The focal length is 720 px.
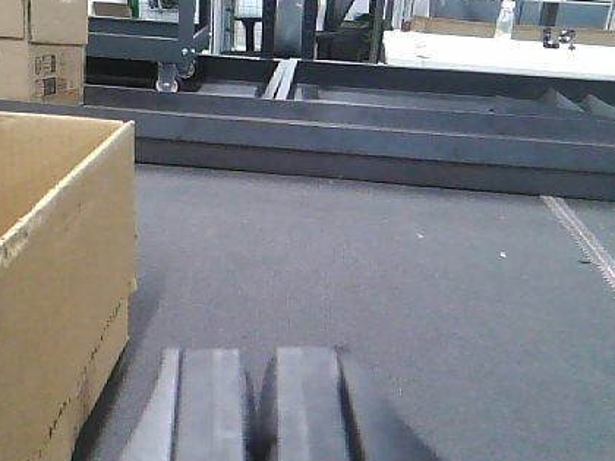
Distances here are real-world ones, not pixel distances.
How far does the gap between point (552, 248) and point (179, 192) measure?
45.6 cm

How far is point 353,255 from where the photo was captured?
807 millimetres

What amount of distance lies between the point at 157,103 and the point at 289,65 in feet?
2.506

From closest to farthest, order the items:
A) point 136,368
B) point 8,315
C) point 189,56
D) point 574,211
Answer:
point 8,315
point 136,368
point 574,211
point 189,56

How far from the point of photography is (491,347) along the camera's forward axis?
65.8 cm

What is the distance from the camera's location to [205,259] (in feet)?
2.516

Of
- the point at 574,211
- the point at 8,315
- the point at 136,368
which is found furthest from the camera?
the point at 574,211

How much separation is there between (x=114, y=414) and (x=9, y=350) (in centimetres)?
20.3

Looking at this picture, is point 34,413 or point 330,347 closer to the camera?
point 34,413

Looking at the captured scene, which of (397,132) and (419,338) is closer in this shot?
(419,338)

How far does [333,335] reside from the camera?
654mm

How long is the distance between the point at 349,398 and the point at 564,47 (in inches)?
99.41

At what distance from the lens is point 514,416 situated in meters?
0.573

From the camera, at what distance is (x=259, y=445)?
0.095 metres

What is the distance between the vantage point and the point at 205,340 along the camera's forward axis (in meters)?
0.626

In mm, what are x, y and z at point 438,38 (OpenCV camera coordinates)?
(427, -631, 2397)

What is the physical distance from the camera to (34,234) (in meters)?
0.356

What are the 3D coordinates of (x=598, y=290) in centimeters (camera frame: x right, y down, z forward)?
(29.7, 6.1, 77.8)

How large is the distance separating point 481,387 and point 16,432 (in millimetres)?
374

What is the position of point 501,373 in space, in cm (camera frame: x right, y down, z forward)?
(15.9, 11.8, 62.2)

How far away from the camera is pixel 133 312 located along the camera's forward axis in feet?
2.161

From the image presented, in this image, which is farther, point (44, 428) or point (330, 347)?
point (330, 347)

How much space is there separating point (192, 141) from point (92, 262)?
1.793ft
